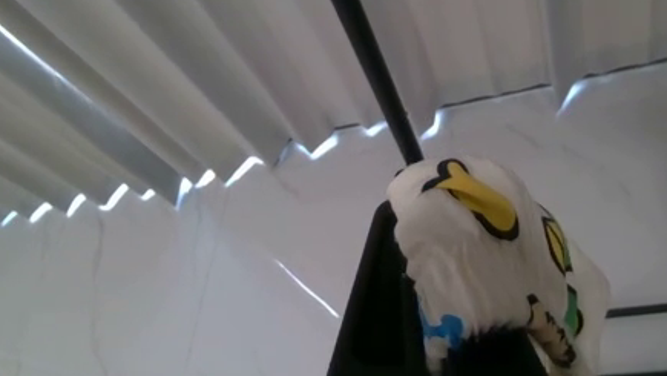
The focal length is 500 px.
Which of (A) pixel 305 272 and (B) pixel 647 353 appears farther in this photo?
(A) pixel 305 272

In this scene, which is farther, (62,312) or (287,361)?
(62,312)

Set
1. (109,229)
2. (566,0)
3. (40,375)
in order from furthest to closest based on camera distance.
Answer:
(109,229) → (40,375) → (566,0)

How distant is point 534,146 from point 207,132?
39.16 inches

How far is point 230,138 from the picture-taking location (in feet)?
5.457

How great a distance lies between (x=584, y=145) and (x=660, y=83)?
0.267 metres

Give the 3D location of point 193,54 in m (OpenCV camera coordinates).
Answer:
(-0.364, -0.350, 1.363)

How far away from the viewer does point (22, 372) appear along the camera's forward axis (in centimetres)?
168.0

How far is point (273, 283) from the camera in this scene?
1.463 meters

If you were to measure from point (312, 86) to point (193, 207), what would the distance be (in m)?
0.621

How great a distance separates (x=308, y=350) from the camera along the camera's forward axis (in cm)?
130.0

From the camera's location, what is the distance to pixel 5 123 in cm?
166.8

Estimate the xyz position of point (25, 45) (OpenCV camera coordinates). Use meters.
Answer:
(-0.785, -0.362, 1.345)

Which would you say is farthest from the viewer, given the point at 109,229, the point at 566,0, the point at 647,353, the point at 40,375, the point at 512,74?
the point at 109,229

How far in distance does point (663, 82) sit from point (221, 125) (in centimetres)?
127.9

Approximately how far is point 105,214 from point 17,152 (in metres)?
0.348

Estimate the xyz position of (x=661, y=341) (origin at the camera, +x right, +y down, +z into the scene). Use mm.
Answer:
(697, 325, 977)

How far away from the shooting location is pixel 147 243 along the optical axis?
1.768 m

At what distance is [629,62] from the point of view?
52.65 inches

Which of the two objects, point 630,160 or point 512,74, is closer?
point 630,160

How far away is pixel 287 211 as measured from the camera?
5.215 feet

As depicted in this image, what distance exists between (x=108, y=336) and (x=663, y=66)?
6.049ft

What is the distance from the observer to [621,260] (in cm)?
110.1
